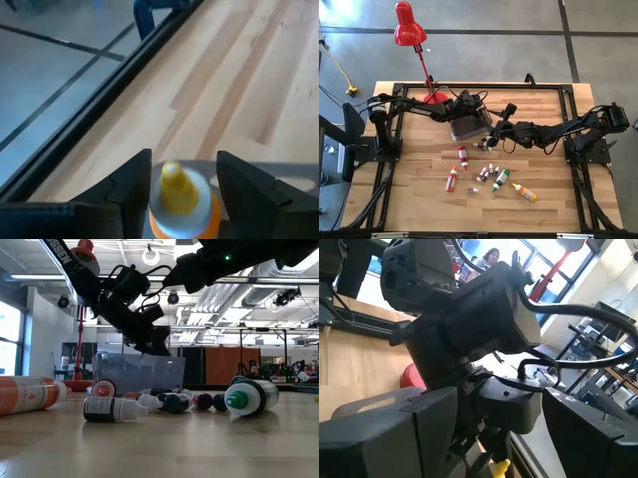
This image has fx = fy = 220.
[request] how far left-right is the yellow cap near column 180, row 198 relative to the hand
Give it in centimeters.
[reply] Left: 0.6 cm
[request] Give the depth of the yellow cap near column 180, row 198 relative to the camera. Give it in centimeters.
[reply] ~8.0 cm
